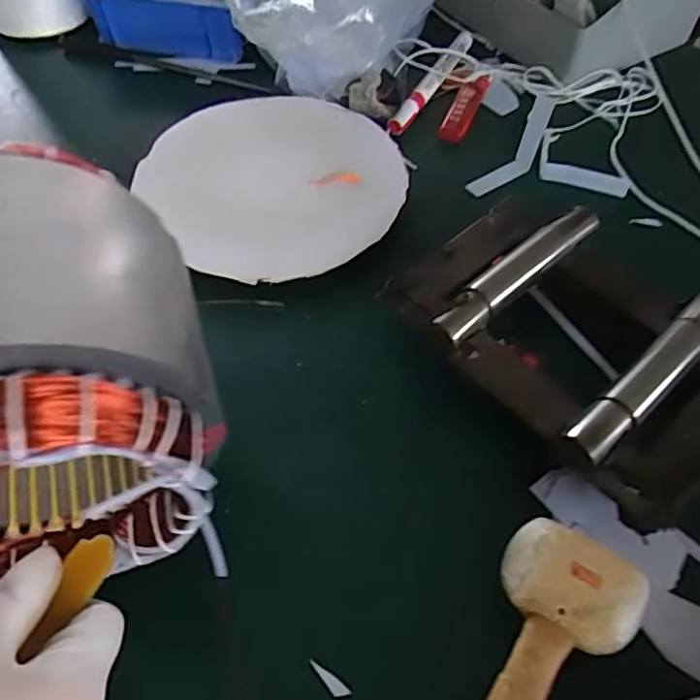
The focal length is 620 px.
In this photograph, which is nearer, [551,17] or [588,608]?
[588,608]

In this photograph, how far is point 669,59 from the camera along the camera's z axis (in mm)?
573

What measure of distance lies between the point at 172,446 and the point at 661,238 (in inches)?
15.28

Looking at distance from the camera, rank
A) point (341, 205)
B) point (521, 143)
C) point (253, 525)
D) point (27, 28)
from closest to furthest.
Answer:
point (253, 525), point (341, 205), point (521, 143), point (27, 28)

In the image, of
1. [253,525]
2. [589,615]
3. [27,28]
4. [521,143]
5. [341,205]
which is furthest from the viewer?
[27,28]

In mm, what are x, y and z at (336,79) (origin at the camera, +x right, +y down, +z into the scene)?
(-11, -223, 514)

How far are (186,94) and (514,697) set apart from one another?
52.5cm

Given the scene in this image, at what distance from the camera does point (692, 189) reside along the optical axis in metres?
0.467

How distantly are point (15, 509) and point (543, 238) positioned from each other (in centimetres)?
31.6

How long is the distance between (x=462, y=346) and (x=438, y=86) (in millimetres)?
286

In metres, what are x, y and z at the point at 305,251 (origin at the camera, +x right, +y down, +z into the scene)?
(-0.029, -0.066, 0.415)

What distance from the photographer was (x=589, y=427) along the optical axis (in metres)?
0.306

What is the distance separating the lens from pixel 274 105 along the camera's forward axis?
0.520 meters

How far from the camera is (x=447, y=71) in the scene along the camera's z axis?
1.749 ft

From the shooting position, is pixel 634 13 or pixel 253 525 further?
pixel 634 13

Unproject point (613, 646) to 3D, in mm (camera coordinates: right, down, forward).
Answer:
(113, 127, 266)

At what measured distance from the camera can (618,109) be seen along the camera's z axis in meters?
0.523

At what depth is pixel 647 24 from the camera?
0.517 meters

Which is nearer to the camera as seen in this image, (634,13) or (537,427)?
(537,427)

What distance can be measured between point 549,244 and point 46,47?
0.515 meters

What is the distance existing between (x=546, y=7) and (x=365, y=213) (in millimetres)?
254

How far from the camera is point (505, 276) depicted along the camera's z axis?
361 mm

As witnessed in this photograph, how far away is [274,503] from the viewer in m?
0.333
